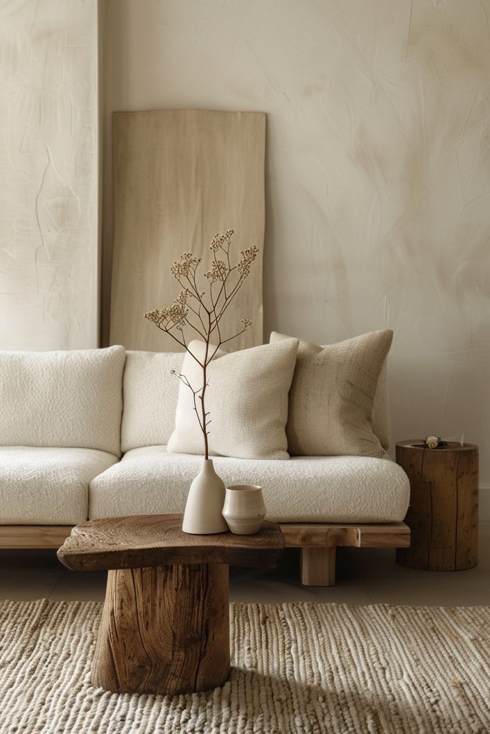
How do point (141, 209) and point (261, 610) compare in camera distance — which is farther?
point (141, 209)

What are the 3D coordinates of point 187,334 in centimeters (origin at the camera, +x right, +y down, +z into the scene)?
(-29, -16, 377)

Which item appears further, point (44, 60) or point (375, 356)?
point (44, 60)

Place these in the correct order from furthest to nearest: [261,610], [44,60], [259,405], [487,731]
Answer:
[44,60]
[259,405]
[261,610]
[487,731]

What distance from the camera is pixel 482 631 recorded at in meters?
2.30

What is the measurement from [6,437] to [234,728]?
193 centimetres

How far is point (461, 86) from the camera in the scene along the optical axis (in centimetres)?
383

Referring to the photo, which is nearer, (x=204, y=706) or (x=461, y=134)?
(x=204, y=706)

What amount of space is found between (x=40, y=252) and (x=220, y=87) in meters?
1.24

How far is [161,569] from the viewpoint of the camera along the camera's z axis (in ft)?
6.07

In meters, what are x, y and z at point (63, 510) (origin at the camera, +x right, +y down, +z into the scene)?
(-0.63, 0.50, 2.62)

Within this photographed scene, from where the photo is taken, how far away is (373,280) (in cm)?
387

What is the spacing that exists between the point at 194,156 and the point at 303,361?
1346 mm

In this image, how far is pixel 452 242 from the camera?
3846 mm

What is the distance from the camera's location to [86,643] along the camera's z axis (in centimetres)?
218

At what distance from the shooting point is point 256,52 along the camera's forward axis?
385 cm

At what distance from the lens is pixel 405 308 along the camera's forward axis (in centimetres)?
386

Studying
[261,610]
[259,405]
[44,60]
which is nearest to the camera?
[261,610]

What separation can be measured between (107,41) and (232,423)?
222 cm

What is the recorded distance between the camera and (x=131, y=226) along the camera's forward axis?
12.6ft

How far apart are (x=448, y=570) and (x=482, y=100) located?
2335 millimetres

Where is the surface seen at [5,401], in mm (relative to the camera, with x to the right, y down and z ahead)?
(-1042, 153, 3300)

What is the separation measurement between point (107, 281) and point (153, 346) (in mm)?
447
